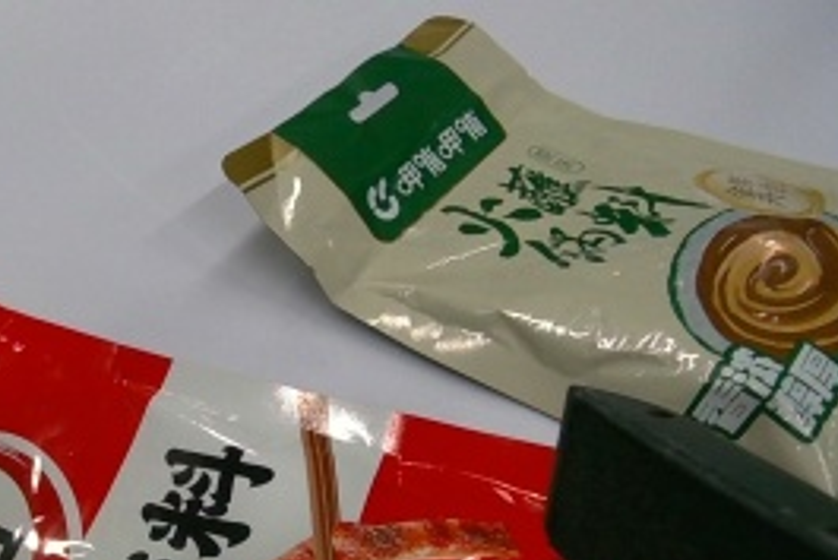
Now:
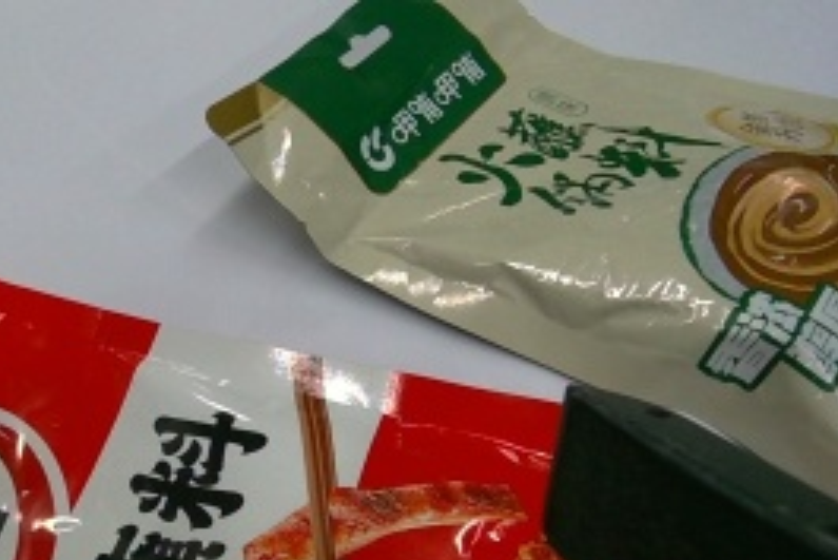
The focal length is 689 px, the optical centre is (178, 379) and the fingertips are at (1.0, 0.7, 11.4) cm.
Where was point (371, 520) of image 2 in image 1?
[372, 554]
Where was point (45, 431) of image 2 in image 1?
[61, 459]
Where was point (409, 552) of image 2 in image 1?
out of view
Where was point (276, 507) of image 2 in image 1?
[282, 539]
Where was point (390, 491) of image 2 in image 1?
[390, 527]
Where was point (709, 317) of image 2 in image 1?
[695, 370]
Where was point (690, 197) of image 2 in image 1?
[678, 255]
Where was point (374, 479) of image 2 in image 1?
[375, 514]
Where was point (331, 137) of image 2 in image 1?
[340, 187]
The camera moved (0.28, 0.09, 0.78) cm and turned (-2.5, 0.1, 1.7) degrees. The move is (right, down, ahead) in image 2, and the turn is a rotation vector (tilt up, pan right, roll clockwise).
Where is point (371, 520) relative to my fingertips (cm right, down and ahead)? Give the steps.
Match in image 1: (372, 554)
Lens distortion: small
Corrected for the turn = (372, 554) rotated by (2.5, -0.1, -1.7) degrees = (373, 517)
Parallax in y = 517 − 520 = -3 px, too small to triangulate
Depth by eye ≈ 12.8 cm
Right of the camera = (x − centre x) × depth / focal length = (371 − 178) × 12.8 / 689 = 3.6 cm
Down from the camera = (y − centre y) × depth / focal length = (520 − 379) × 12.8 / 689 = 2.6 cm
Offset = (right, down, depth) − fingertips = (3.6, 2.6, 12.8) − (1.0, 0.7, 11.4) = (2.6, 1.9, 1.4) cm
Would closing now pinch that exact spot? no
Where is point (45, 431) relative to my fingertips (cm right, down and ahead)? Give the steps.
Match in image 1: (61, 459)
Lens distortion: small
Corrected for the turn = (61, 459) rotated by (2.5, -0.1, -1.7) degrees = (62, 432)
Parallax in x = 62 − 45 = 17 px
Pixels from centre = 62 − 178 = -116 px
Depth = (focal length × move right − pixels from centre × move ahead) / parallax = (689 × 0.28 − (-116) × 0.78) / 17 = (192.92 − (-90.48)) / 17 = 283.4 / 17 = 16.7 cm
Right of the camera = (x − centre x) × depth / focal length = (45 − 178) × 16.7 / 689 = -3.2 cm
Down from the camera = (y − centre y) × depth / focal length = (431 − 379) × 16.7 / 689 = 1.3 cm
Offset = (right, down, depth) − fingertips = (-3.2, 1.3, 16.7) − (1.0, 0.7, 11.4) = (-4.2, 0.6, 5.3) cm
Would closing now pinch that exact spot? no
